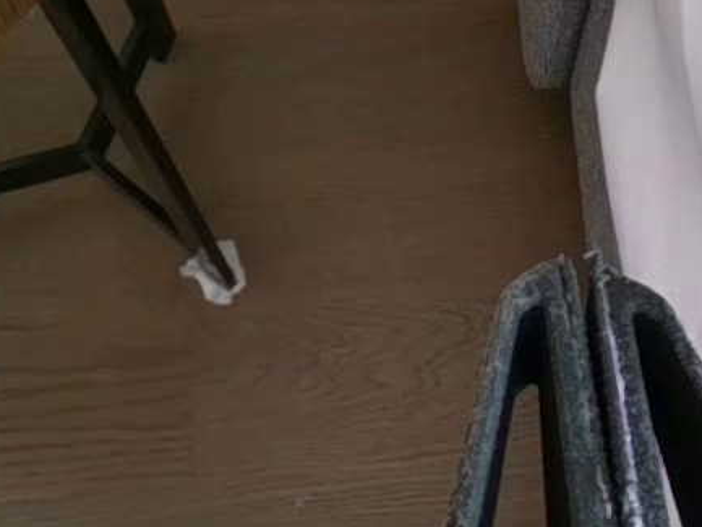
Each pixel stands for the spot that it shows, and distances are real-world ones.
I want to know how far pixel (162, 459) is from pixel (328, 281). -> 176 mm
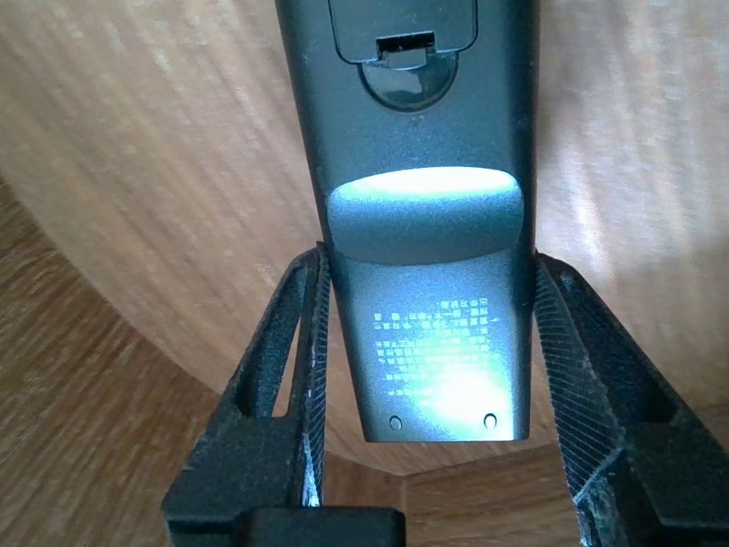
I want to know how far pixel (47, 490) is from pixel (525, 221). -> 146 mm
